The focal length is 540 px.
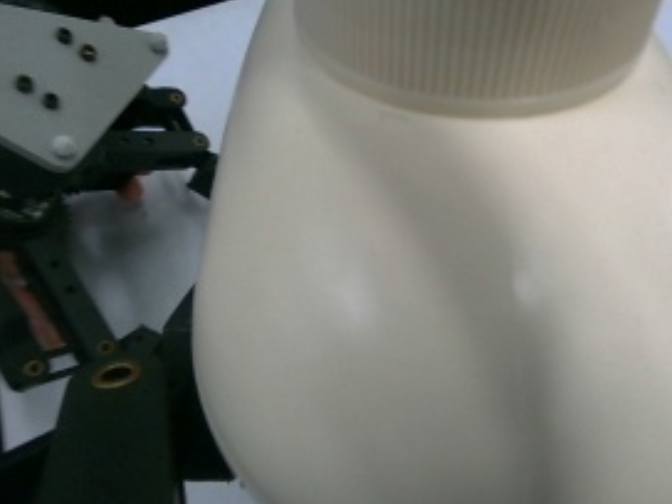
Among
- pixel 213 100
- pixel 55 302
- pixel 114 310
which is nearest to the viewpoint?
pixel 55 302

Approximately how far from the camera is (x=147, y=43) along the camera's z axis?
0.570 feet

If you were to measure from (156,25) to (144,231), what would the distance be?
172 mm

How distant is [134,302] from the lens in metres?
0.26

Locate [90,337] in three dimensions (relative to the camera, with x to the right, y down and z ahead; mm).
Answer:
(-85, 29, 194)

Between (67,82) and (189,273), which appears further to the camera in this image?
(189,273)

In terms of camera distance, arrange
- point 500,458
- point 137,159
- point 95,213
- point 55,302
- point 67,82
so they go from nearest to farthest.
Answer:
point 500,458
point 67,82
point 55,302
point 137,159
point 95,213

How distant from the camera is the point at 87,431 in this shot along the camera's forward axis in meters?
0.07

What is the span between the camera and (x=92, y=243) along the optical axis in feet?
0.91

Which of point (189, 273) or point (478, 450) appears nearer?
point (478, 450)

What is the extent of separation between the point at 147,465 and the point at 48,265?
15.4cm

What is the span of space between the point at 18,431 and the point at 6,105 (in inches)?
5.68

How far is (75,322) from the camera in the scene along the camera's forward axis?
0.632 ft

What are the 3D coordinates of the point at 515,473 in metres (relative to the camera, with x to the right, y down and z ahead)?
(0.020, 0.024, 0.058)

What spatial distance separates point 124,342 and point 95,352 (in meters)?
0.02

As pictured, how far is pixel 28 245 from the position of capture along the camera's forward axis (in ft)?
0.63

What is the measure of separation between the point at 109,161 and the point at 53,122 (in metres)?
0.07

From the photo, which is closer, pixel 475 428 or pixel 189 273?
pixel 475 428

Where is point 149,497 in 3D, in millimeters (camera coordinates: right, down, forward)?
(-20, 26, 59)

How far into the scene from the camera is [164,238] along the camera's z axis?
27.7cm

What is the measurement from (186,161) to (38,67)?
9.5 centimetres

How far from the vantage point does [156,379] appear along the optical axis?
0.253 feet

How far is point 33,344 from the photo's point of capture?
0.610 ft
